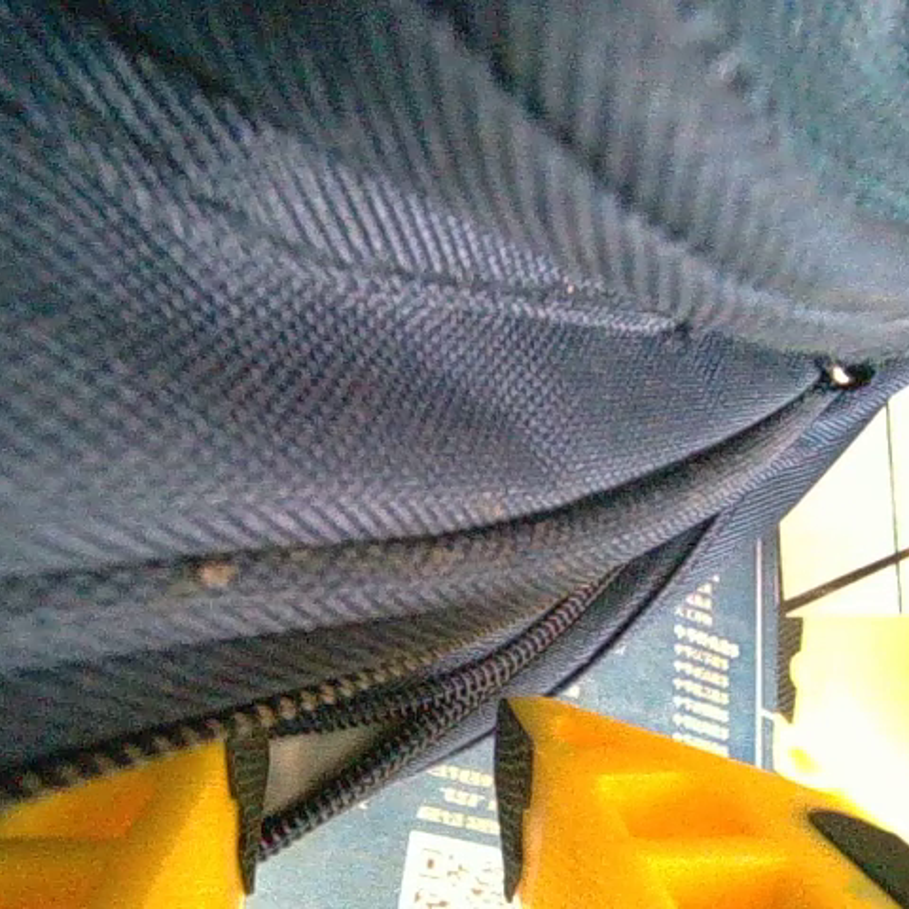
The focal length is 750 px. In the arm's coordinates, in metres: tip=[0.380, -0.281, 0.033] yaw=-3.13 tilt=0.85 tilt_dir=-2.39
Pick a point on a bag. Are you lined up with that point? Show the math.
Bag: pixel (99, 440)
Where the gripper would land if it went straight down: (330, 714)
Gap right in the picture ≈ -0.044 m
Gap up in the picture ≈ 0.033 m
Picture right, in the arm's axes = (cos(yaw), sin(yaw)) = (cos(-3.13), sin(-3.13)) = (-1.000, -0.012)
Picture up, in the arm's axes = (-sin(yaw), cos(yaw)) = (0.012, -1.000)
Move = gap right × picture right + gap up × picture up = -0.044 × (-1.000, -0.012) + 0.033 × (0.012, -1.000) = (0.044, -0.032) m
Goal = tip + move = (0.380, -0.281) + (0.044, -0.032) = (0.424, -0.313) m
Length of the move = √(0.044² + (-0.032)²) = 0.054 m
Lined up (within 0.02 m)? 0.054 ≥ 0.02, so no
